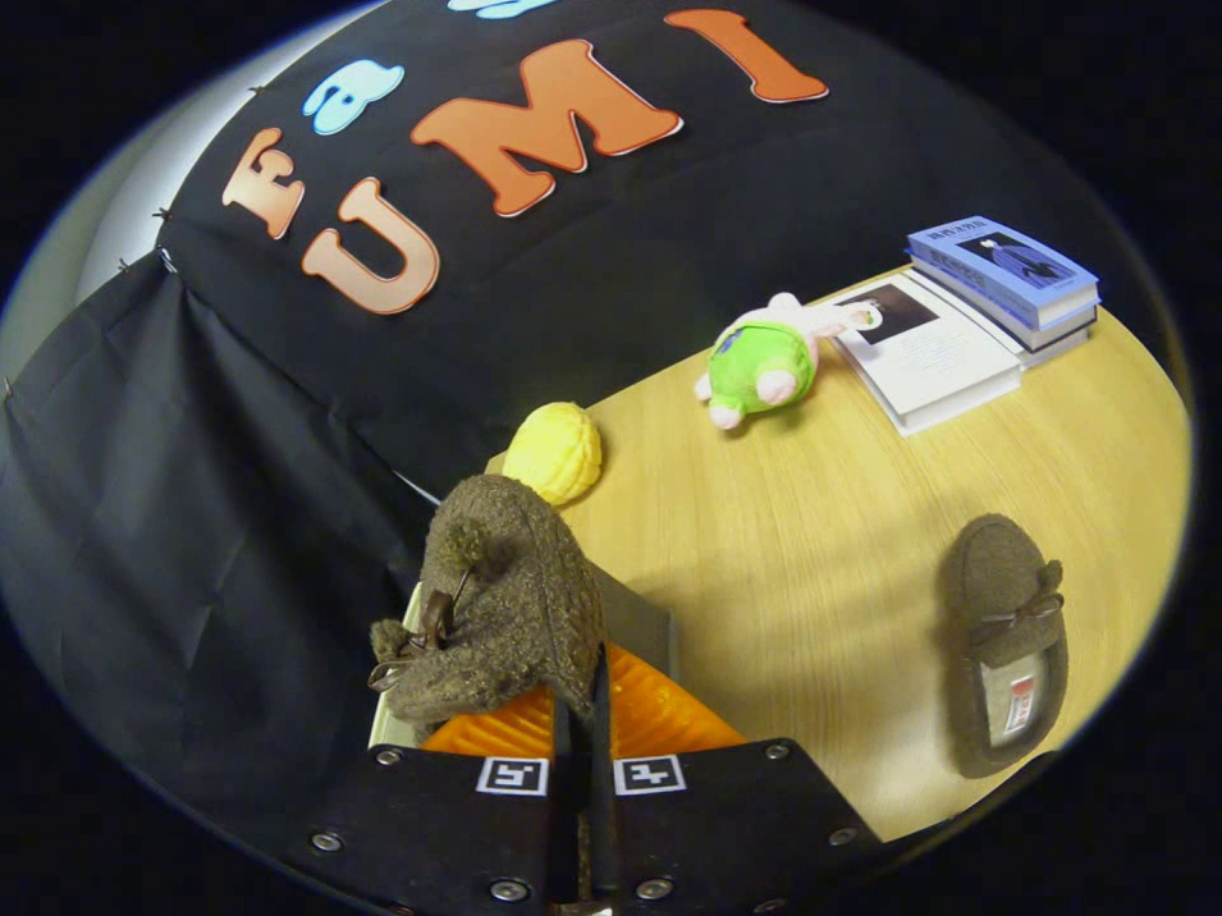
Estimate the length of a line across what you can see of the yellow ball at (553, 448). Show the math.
Physical size ≈ 13.6 cm
Endpoints: (519, 427), (599, 477)
Size in pixels = √((599 − 519)² + (477 − 427)²) = 94 px
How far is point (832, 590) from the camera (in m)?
0.28
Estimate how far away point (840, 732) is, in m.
0.20
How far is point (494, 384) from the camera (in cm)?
83.9
